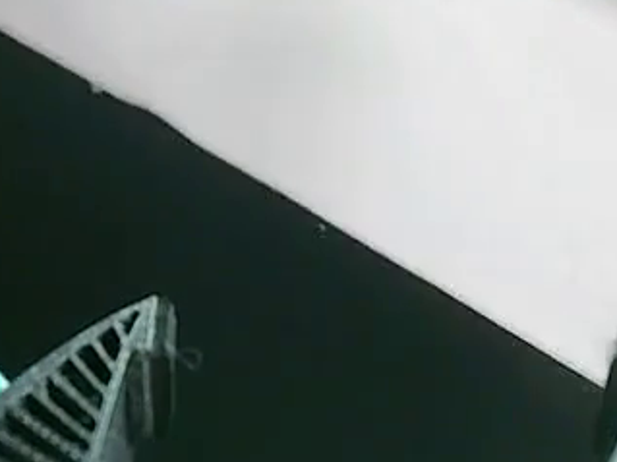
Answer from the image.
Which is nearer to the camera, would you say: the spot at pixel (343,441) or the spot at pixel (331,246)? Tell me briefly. Closer: the spot at pixel (343,441)
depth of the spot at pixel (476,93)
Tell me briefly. It's roughly 43 centimeters from the lens.
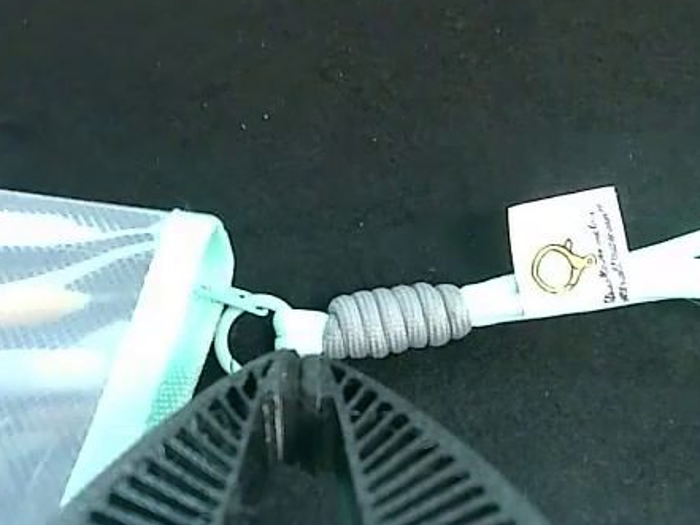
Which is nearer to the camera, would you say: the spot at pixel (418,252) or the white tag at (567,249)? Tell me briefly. Closer: the white tag at (567,249)
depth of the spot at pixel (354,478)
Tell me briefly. It's roughly 10 centimeters from the lens.
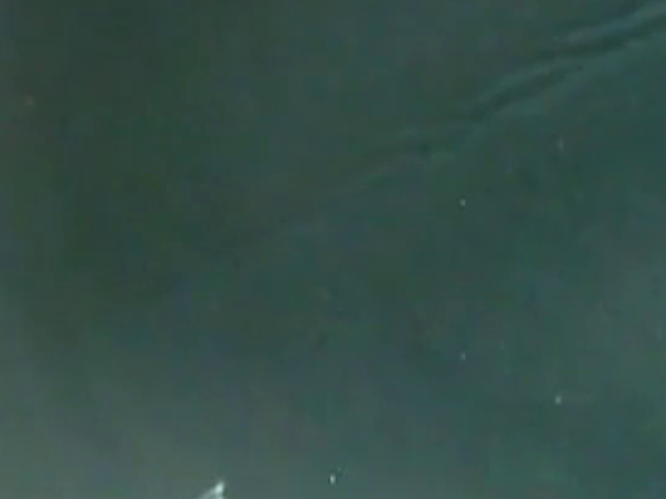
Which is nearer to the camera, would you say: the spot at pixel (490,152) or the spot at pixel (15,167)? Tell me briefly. Closer: the spot at pixel (490,152)
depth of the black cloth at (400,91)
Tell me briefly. It's roughly 35 centimeters from the lens.
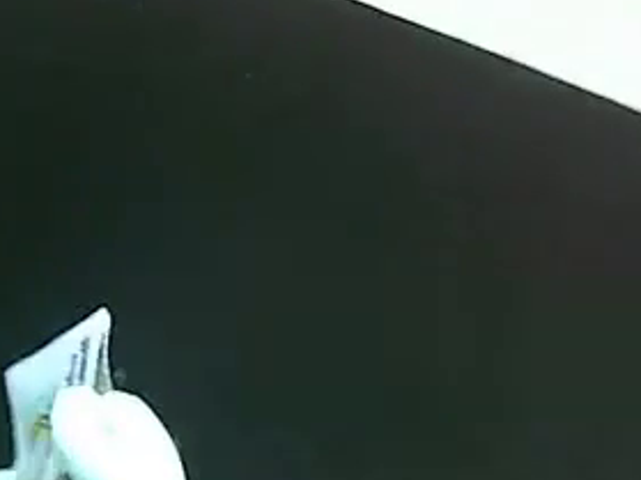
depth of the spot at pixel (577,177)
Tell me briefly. It's roughly 45 centimeters from the lens.
